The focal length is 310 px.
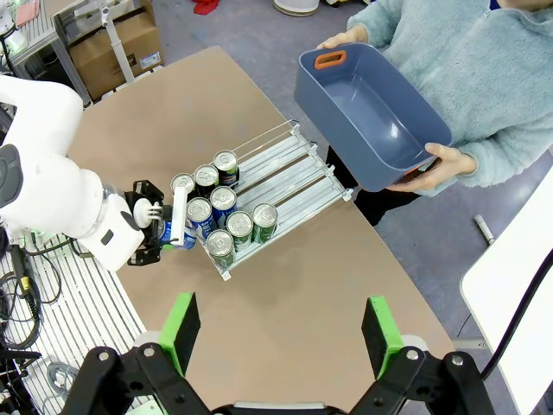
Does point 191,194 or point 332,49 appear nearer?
point 332,49

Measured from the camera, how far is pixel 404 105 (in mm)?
575

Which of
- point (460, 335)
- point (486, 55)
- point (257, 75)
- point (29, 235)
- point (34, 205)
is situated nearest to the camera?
point (34, 205)

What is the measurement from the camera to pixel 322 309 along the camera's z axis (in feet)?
2.255

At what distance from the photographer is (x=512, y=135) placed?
0.478m

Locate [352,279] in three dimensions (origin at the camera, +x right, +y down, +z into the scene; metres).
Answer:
(0.186, 0.156, 0.717)

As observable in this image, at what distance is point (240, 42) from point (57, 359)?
7.453ft

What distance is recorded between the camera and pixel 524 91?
0.394 m

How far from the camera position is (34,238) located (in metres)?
0.755

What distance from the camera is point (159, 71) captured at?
2.902ft

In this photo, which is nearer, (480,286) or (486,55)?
(486,55)

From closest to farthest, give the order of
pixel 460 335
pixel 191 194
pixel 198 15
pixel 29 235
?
1. pixel 191 194
2. pixel 29 235
3. pixel 460 335
4. pixel 198 15

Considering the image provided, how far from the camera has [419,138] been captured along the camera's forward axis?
584 mm

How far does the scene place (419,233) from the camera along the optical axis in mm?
1793

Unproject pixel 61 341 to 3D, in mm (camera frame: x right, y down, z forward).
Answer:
(-629, 373, 708)

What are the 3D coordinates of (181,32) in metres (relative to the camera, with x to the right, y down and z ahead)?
(-0.742, -1.449, 2.104)

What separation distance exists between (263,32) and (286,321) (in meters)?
2.245

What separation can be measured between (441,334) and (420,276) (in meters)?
1.118

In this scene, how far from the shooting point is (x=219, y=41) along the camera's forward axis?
2093mm

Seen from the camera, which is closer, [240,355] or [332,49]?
[332,49]

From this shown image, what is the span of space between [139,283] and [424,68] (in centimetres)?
79.1

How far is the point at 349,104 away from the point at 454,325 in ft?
5.486

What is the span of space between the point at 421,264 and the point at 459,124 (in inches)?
54.57
